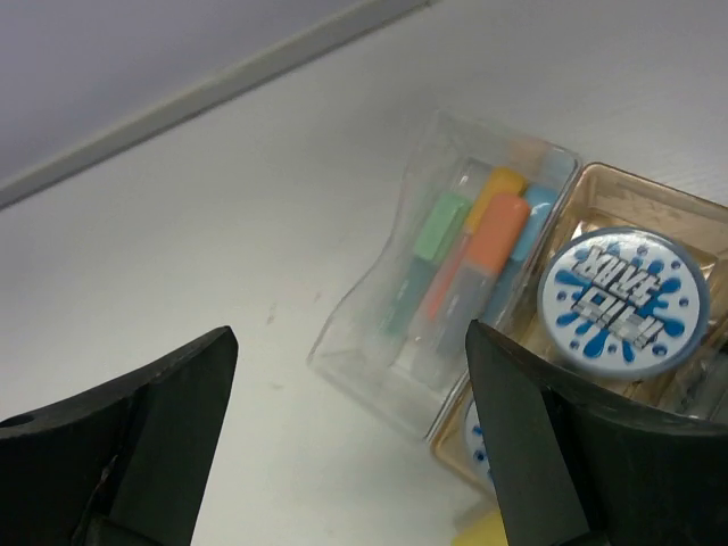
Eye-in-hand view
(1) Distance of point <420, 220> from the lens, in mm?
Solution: 299
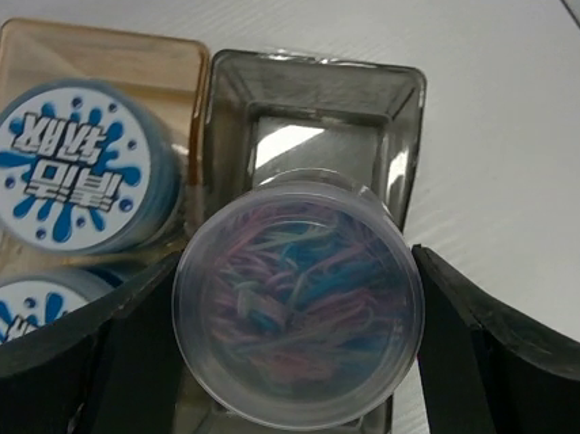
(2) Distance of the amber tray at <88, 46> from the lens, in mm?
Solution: 201
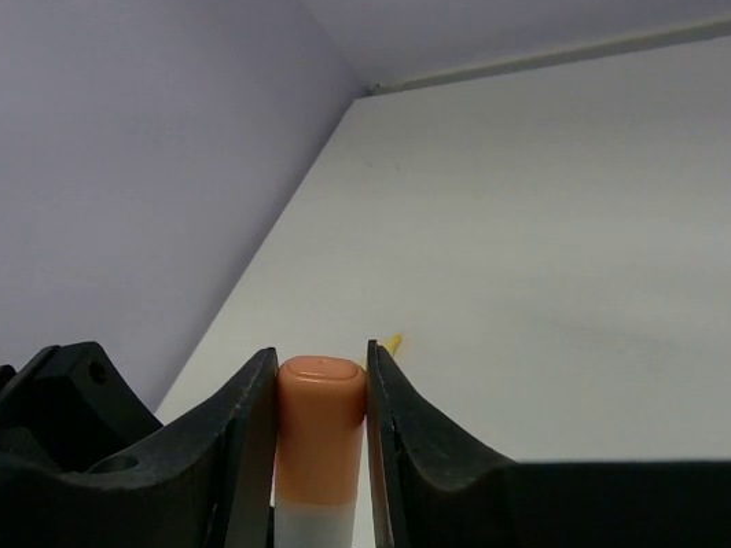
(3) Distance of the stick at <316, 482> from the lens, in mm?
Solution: 147
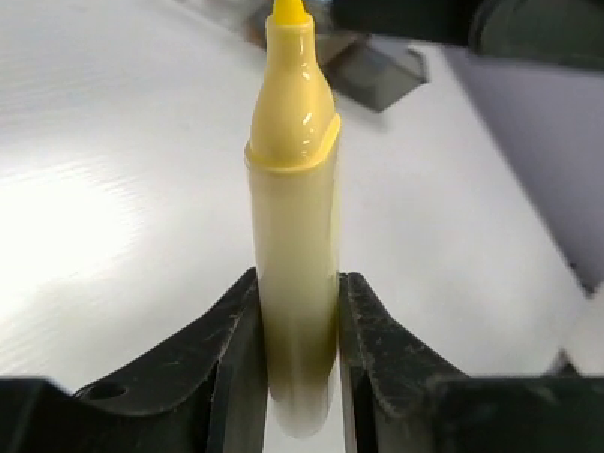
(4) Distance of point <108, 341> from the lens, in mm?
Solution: 325
